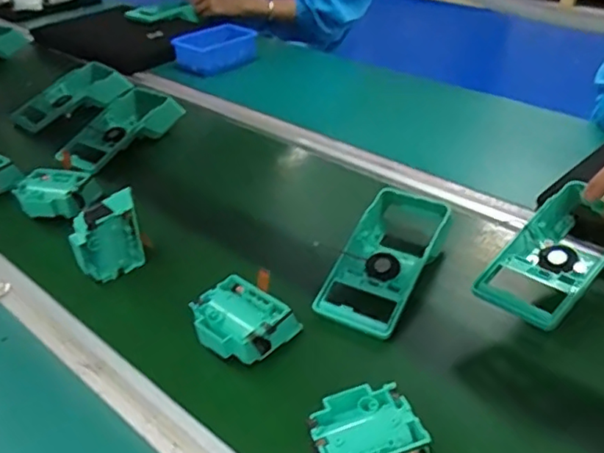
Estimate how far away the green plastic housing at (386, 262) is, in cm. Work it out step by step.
Edge pixels: (422, 197), (347, 327)
True size ≈ 15.4 cm
Size in pixels = √((422 - 347)² + (327 - 197)²) = 150 px
Focal length ≈ 580 px
Distance = focal length × true size / size in pixels = 580 × 15.4 / 150 = 59.5 cm
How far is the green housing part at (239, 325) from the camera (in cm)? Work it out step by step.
Edge pixels: (204, 346), (274, 297)
True size ≈ 7.8 cm
Size in pixels = √((274 - 204)² + (346 - 297)²) = 85 px
Distance = focal length × true size / size in pixels = 580 × 7.8 / 85 = 53.2 cm
